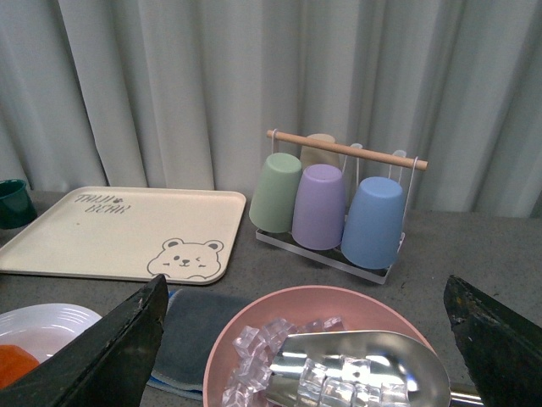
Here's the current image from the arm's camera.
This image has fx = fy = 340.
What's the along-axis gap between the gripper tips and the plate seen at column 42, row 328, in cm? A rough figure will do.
21 cm
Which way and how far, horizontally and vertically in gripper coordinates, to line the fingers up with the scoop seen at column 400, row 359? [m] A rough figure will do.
right 0.10 m; down 0.18 m
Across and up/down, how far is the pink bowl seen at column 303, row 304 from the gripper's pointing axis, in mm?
right 26 mm; down 202 mm
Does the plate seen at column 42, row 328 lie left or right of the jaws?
left
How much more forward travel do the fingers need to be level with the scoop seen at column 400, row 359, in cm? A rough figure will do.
11 cm
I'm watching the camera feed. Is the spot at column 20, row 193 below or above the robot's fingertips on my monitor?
above
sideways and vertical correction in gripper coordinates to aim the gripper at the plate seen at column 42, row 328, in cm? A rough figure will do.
left 29 cm; down 27 cm
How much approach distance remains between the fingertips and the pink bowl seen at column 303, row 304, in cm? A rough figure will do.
19 cm
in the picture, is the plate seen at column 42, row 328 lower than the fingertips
yes
